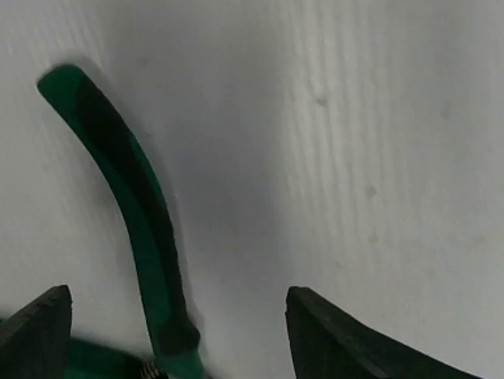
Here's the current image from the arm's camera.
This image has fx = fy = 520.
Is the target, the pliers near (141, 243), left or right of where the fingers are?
Left
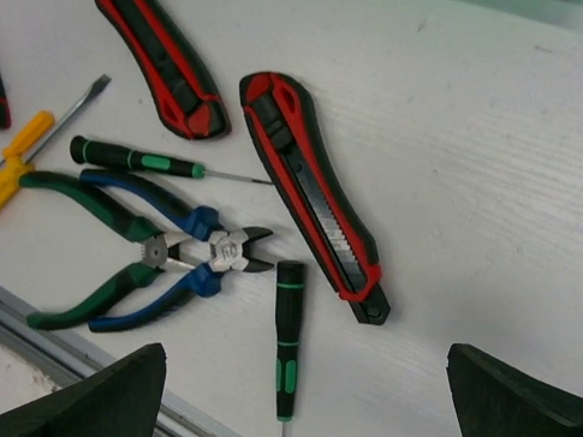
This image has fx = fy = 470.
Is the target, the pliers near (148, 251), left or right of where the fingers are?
Left
